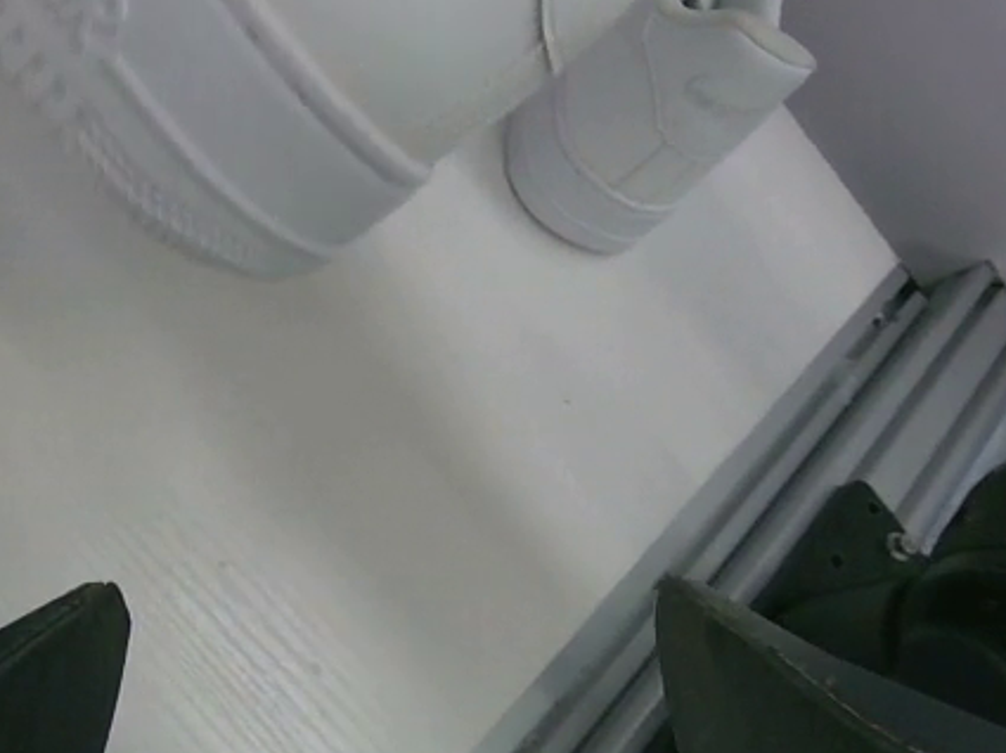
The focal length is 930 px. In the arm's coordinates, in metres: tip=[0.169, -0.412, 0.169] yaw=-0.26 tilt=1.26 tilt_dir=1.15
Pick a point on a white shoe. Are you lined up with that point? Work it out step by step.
White shoe: pixel (266, 76)
Going straight down, the gripper lands at: (173, 708)
Error right in the image ~ -0.034 m, ignoring height (the point only appears right of the landing spot because of the viewpoint)
Error up in the image ~ 0.065 m
Image right, in the arm's axes = (cos(yaw), sin(yaw)) = (cos(-0.26), sin(-0.26)) = (0.966, -0.257)
Image up, in the arm's axes = (-sin(yaw), cos(yaw)) = (0.257, 0.966)
Move = error right * image right + error up * image up = -0.034 * (0.966, -0.257) + 0.065 * (0.257, 0.966) = (-0.016, 0.072) m
Goal = tip + move = (0.169, -0.412) + (-0.016, 0.072) = (0.153, -0.340) m
Length of the move = sqrt((-0.016)**2 + 0.072**2) = 0.074 m
Lined up (within 0.02 m)? 0.074 >= 0.02, so no
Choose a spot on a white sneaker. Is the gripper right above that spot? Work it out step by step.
White sneaker: pixel (666, 95)
Going straight down, the gripper lands at: (173, 708)
Error right in the image ~ 0.137 m
Error up in the image ~ 0.209 m
Image right, in the arm's axes = (cos(yaw), sin(yaw)) = (cos(-0.26), sin(-0.26)) = (0.966, -0.257)
Image up, in the arm's axes = (-sin(yaw), cos(yaw)) = (0.257, 0.966)
Move = error right * image right + error up * image up = 0.137 * (0.966, -0.257) + 0.209 * (0.257, 0.966) = (0.186, 0.167) m
Goal = tip + move = (0.169, -0.412) + (0.186, 0.167) = (0.355, -0.245) m
Length of the move = sqrt(0.186**2 + 0.167**2) = 0.250 m
Lined up (within 0.02 m)? 0.250 >= 0.02, so no
